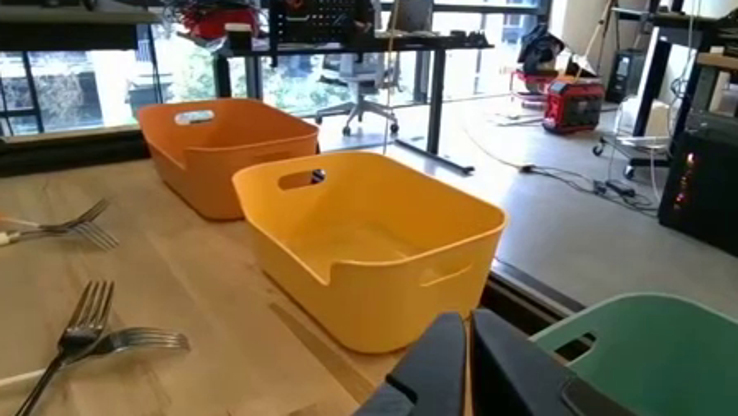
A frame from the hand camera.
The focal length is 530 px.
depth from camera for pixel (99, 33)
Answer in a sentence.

Pixel (99, 33) appears at a camera distance of 1019 mm.

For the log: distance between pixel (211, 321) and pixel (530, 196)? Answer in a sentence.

The distance of pixel (211, 321) from pixel (530, 196) is about 2894 mm.

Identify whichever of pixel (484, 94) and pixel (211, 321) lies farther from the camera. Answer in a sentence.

Of the pair pixel (484, 94) and pixel (211, 321), the one farther out is pixel (484, 94).

